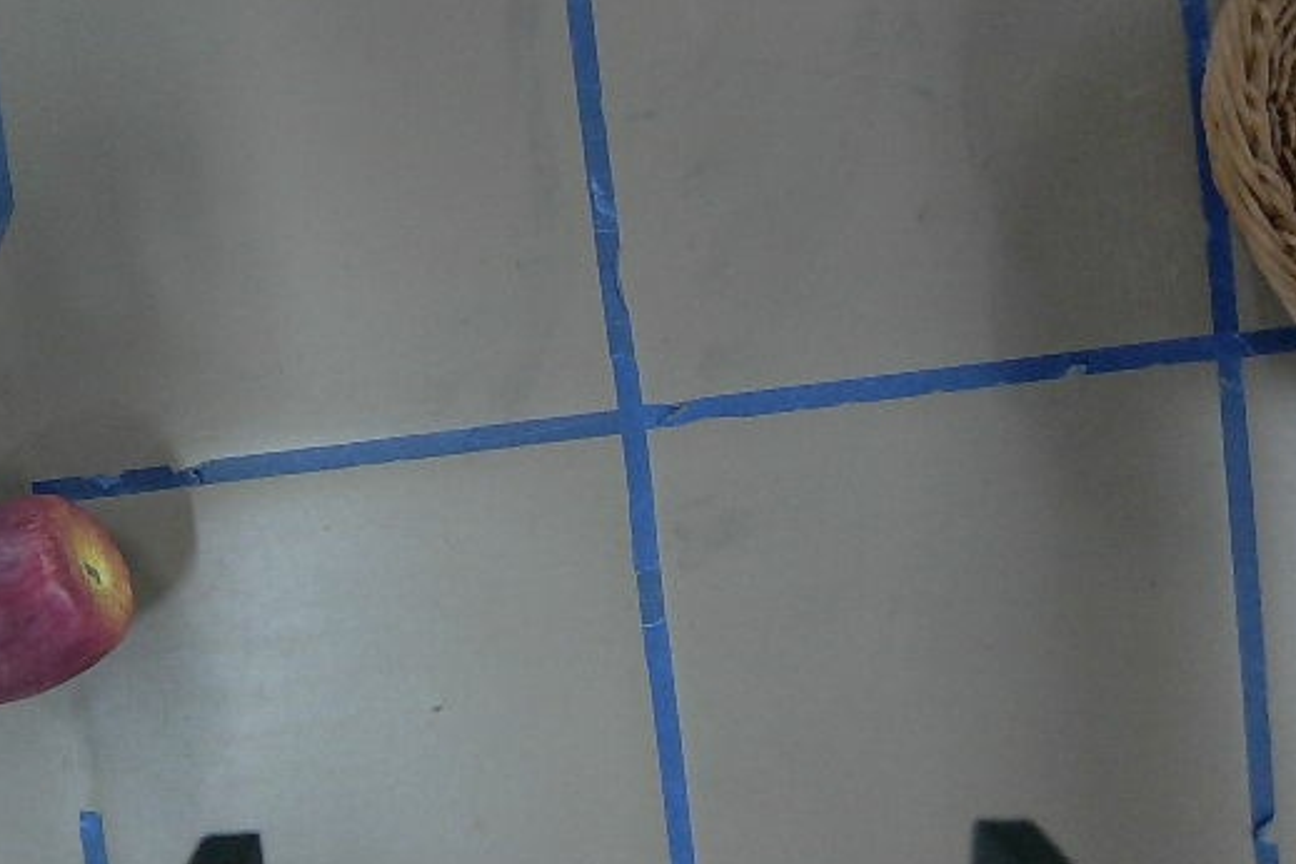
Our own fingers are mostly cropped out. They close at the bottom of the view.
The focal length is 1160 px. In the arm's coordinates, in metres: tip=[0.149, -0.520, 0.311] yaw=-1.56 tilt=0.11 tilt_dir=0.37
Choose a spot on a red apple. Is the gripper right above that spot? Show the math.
Red apple: pixel (11, 595)
Going straight down, the gripper lands at: (589, 572)
Offset right in the picture ≈ -0.211 m
Offset up in the picture ≈ 0.001 m
Picture right, in the arm's axes = (cos(yaw), sin(yaw)) = (cos(-1.56), sin(-1.56)) = (0.011, -1.000)
Picture up, in the arm's axes = (-sin(yaw), cos(yaw)) = (1.000, 0.011)
Move = offset right × picture right + offset up × picture up = -0.211 × (0.011, -1.000) + 0.001 × (1.000, 0.011) = (-0.001, 0.211) m
New position = tip + move = (0.149, -0.520) + (-0.001, 0.211) = (0.148, -0.309) m
Length of the move = √((-0.001)² + 0.211²) = 0.211 m
Lined up (within 0.02 m)? 0.211 ≥ 0.02, so no
